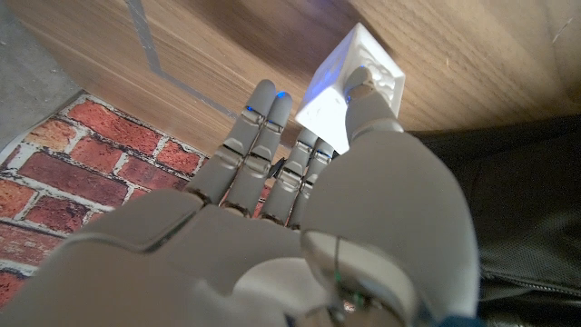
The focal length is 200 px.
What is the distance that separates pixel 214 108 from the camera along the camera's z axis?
1.059 feet

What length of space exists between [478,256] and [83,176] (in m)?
0.677

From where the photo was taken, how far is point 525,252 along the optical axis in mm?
139

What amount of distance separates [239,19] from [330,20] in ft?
0.274

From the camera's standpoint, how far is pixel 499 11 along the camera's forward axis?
0.120m

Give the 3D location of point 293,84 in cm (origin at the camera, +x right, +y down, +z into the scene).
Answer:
(0.0, -8.7, 22.3)

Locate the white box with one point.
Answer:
(326, 114)

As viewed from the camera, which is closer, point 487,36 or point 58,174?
point 487,36

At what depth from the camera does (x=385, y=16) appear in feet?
0.465

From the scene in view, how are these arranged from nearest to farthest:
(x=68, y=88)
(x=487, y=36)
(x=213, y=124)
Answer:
(x=487, y=36)
(x=213, y=124)
(x=68, y=88)

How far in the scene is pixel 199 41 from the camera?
21.8 centimetres

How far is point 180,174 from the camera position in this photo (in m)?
0.531

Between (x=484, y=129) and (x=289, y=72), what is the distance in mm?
193

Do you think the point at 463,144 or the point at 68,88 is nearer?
the point at 463,144

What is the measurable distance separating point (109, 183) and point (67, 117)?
5.86 inches

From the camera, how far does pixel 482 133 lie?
0.186m

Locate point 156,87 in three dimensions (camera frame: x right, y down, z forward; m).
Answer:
(-0.224, -0.125, 0.329)

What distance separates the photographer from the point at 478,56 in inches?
5.60
